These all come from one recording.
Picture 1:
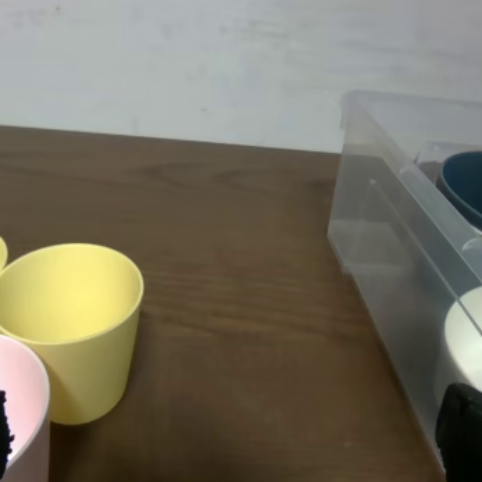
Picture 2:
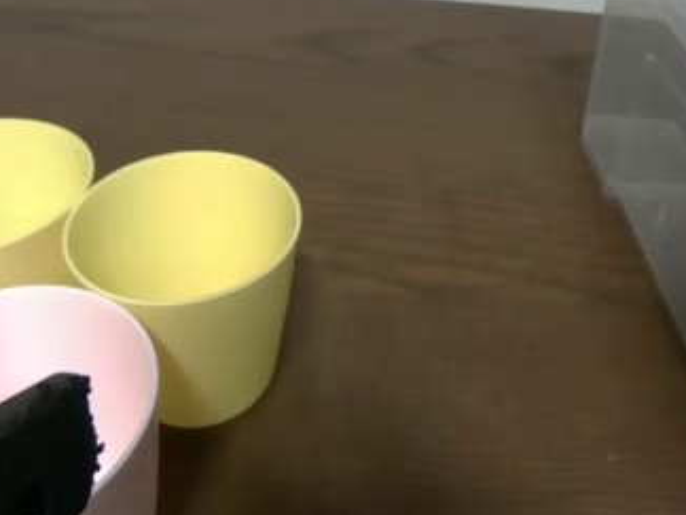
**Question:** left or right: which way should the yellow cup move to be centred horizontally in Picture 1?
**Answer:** Right.

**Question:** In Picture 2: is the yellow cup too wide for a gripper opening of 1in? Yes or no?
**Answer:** Yes.

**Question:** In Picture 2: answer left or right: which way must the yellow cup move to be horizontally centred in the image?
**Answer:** Right.

